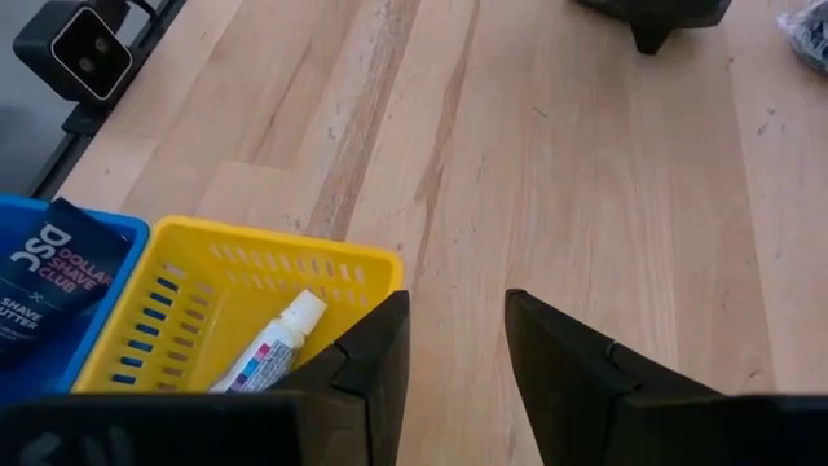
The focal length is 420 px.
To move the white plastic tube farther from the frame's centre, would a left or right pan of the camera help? right
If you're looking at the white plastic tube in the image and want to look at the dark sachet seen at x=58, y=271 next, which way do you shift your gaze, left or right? left
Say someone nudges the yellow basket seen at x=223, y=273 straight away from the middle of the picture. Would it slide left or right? left
